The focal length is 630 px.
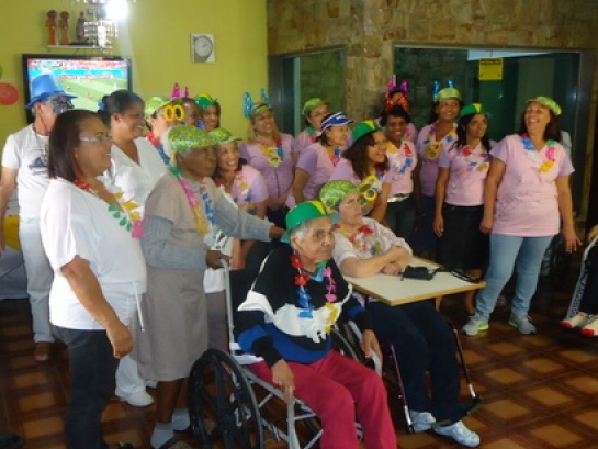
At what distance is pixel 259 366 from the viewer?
244 centimetres

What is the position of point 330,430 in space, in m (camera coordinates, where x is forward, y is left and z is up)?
(2.13, -0.11, -0.70)

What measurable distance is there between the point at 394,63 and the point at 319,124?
114 centimetres

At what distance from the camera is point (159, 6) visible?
6189 mm

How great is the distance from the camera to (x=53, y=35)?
5737mm

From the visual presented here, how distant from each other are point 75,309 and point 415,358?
4.91 ft

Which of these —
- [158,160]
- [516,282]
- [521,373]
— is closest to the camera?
[158,160]

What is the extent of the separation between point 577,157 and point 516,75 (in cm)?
123

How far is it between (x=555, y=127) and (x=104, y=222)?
3037 mm

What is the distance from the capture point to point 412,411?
292cm

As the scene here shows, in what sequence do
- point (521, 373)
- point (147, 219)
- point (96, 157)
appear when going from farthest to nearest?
point (521, 373), point (147, 219), point (96, 157)

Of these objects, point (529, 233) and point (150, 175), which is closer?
point (150, 175)

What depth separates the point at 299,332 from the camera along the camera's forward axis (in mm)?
2341

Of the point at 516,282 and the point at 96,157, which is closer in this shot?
the point at 96,157

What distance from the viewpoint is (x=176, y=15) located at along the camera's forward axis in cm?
628

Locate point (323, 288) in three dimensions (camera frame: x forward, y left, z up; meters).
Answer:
(2.42, -0.09, -0.24)

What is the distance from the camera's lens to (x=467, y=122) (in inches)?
169

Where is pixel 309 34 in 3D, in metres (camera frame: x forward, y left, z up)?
(5.92, -0.10, 1.76)

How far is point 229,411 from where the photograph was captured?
2.40 meters

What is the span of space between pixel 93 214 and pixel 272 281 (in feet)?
2.24

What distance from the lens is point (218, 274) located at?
281 cm

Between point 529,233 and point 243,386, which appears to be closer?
point 243,386

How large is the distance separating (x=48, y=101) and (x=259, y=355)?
202 cm
